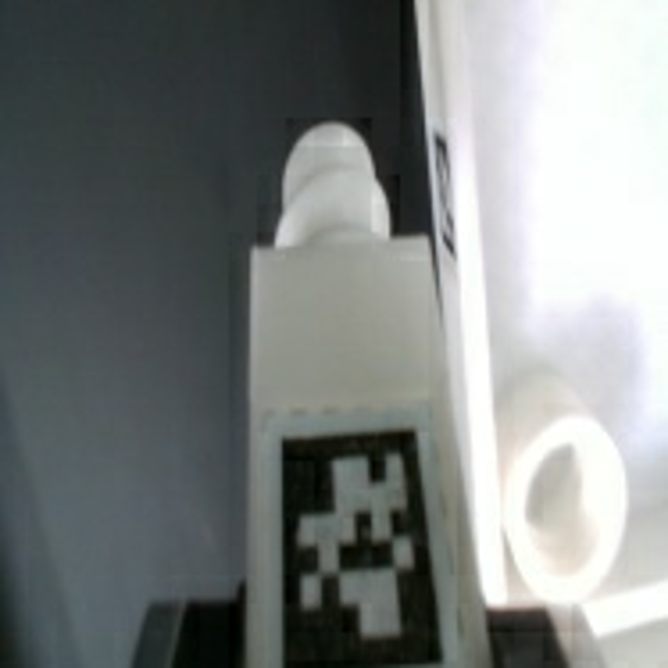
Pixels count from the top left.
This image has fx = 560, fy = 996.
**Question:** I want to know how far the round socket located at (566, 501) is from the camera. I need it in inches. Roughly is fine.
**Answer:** 7 in

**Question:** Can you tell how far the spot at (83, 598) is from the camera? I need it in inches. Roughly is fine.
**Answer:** 8 in

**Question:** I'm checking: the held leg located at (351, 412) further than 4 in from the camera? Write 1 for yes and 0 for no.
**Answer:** 0

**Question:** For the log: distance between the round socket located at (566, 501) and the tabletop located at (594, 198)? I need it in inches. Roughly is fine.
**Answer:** 2 in

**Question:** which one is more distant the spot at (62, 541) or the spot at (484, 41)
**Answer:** The spot at (62, 541)

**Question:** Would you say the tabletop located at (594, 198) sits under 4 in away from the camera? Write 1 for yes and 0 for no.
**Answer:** 0

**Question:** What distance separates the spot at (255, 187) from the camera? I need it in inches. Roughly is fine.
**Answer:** 7 in

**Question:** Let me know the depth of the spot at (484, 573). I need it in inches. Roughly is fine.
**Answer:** 6 in

